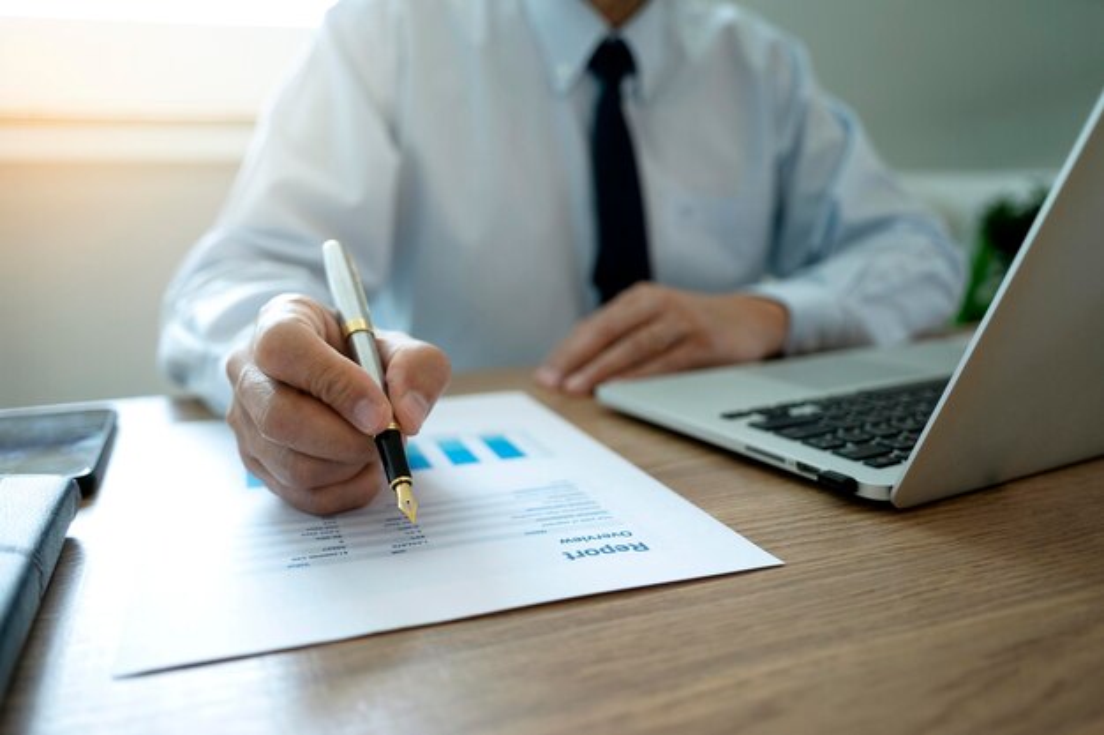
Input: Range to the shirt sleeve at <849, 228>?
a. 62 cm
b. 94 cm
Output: b
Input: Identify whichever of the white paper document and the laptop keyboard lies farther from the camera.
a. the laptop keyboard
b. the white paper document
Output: a
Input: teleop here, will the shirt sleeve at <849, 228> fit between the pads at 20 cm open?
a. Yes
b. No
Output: a
